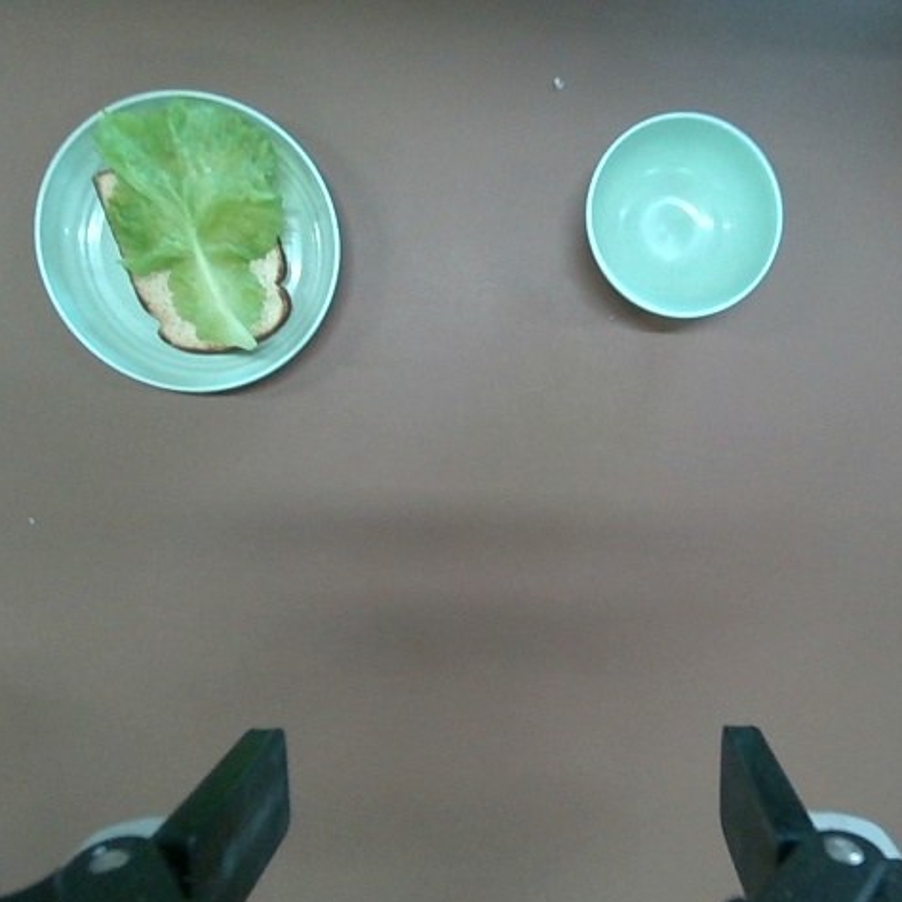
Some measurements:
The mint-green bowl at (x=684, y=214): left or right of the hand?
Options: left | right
right
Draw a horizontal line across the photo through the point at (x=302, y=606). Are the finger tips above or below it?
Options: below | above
below
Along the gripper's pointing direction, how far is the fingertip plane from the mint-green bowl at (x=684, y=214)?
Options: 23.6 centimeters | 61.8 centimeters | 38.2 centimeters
38.2 centimeters
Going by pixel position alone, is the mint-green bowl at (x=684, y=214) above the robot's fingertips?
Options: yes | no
yes
